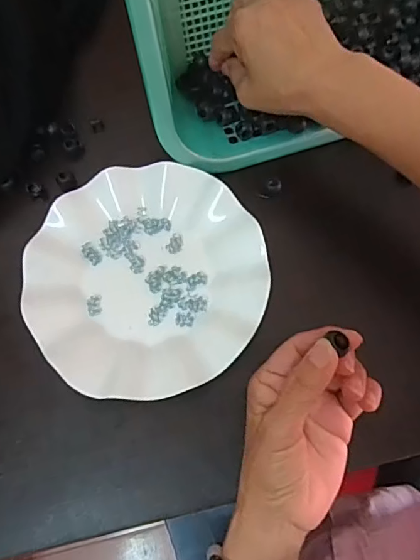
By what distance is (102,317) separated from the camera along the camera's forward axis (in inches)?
14.18

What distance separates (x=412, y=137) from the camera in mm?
297

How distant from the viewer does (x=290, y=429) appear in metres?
0.274

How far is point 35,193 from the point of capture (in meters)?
0.397

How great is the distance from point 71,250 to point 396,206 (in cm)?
28.8

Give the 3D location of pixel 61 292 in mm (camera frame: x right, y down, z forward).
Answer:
(-116, 10, 360)

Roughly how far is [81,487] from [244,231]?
21.9 centimetres

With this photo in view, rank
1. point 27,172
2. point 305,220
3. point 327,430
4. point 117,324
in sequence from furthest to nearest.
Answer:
point 305,220, point 27,172, point 117,324, point 327,430

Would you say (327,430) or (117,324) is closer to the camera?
(327,430)

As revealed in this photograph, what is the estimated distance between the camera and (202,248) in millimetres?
380

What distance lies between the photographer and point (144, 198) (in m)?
0.387

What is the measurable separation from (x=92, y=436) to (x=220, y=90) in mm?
307

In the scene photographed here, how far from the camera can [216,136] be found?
406 mm

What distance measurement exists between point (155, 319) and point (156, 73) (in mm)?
181

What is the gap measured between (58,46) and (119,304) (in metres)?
0.267

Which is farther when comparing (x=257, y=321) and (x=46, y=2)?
(x=46, y=2)

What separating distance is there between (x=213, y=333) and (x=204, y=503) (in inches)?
4.53

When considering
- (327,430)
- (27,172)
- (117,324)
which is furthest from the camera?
(27,172)

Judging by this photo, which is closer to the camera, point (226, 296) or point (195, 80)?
point (226, 296)

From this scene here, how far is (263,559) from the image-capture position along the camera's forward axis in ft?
0.959

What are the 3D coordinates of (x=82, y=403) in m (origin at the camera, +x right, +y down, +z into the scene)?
(-0.093, 0.090, 0.341)

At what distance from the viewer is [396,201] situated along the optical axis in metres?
0.423

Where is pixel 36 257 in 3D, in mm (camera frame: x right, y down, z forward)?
(-137, -18, 362)
